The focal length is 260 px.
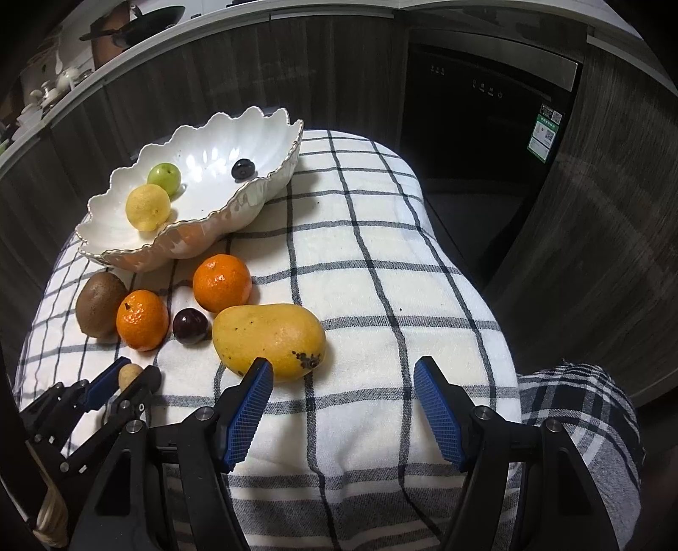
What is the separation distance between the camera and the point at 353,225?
23.8 cm

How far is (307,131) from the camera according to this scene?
1.251 feet

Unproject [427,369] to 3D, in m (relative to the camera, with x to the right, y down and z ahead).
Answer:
(0.036, 0.033, 0.103)

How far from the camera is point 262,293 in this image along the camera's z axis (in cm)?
19.6

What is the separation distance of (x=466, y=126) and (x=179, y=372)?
97.0 cm

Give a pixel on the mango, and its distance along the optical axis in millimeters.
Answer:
[268,334], 137 millimeters

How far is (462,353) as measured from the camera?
16.3 centimetres

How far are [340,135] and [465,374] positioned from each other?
0.38 metres

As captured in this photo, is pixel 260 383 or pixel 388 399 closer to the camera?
pixel 260 383

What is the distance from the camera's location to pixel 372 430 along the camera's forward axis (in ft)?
0.45

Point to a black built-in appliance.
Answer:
[483, 110]

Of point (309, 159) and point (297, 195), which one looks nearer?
point (297, 195)

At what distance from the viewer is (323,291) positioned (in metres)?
0.20

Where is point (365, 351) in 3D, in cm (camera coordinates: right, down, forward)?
(1.5, 3.8, 16.8)

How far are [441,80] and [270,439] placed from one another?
878mm

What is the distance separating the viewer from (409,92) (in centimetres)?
60.6

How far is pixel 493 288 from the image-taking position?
0.47 meters

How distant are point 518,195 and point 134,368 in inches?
52.68

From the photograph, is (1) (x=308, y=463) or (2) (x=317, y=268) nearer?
(1) (x=308, y=463)

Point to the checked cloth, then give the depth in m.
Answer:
(381,263), 0.211 m
